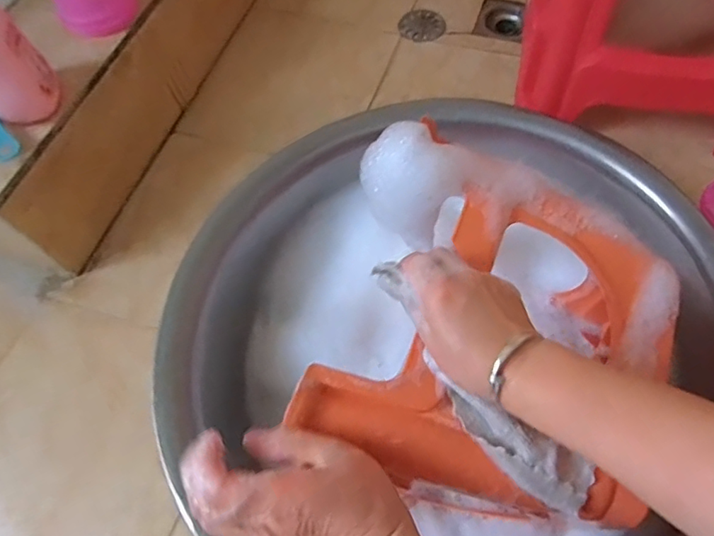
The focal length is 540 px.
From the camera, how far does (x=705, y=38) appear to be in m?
0.939

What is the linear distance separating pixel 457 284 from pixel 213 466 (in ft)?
0.561

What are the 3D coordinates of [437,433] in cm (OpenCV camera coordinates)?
(5.4, 10.9, 35.7)

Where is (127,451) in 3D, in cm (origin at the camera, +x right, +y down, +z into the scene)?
(-26.0, 21.0, 66.9)

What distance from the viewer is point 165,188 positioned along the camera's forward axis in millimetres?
851

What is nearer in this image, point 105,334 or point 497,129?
point 497,129

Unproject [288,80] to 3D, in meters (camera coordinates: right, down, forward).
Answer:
(-0.112, -0.317, 0.931)

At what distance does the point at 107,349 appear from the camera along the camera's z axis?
0.721 m

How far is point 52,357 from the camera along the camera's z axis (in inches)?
28.75

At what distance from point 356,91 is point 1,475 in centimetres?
70.0

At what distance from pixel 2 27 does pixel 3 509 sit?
1.698 ft

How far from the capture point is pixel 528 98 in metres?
0.787

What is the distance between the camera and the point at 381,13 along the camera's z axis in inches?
38.08

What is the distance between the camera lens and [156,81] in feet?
2.731

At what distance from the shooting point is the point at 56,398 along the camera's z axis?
706mm

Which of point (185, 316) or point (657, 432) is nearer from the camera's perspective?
point (657, 432)

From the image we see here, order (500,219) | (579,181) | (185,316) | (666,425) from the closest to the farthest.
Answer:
(666,425) → (500,219) → (185,316) → (579,181)

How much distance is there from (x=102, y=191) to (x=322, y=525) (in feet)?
2.053

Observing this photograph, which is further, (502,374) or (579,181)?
(579,181)

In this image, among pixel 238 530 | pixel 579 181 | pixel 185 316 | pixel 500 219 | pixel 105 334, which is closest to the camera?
pixel 238 530

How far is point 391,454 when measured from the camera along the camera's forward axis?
35.4 centimetres

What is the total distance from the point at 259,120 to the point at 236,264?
380 millimetres

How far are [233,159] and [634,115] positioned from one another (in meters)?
0.617
